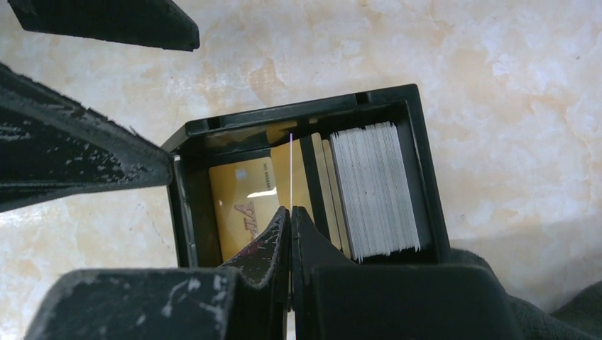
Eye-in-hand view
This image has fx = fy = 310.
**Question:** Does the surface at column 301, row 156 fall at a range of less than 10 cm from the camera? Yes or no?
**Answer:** No.

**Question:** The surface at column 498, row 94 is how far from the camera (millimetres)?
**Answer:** Somewhere near 260 mm.

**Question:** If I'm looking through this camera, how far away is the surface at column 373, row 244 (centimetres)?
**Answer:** It's roughly 19.8 cm from the lens.

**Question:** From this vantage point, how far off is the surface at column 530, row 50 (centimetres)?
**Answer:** About 26.2 cm from the camera.

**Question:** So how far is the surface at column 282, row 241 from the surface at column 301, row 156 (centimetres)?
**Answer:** It's about 13.3 cm.

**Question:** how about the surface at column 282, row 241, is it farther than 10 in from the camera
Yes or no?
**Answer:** No.

